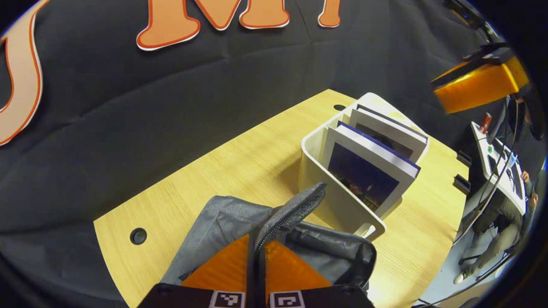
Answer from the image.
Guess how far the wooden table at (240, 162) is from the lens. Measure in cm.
58.6 centimetres
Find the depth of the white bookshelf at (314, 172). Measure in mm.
363 millimetres
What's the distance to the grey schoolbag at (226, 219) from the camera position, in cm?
40.5 centimetres
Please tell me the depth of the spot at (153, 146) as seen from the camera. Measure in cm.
43.6 centimetres
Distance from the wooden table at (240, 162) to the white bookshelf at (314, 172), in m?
0.286 metres
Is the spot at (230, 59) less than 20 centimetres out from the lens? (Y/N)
N
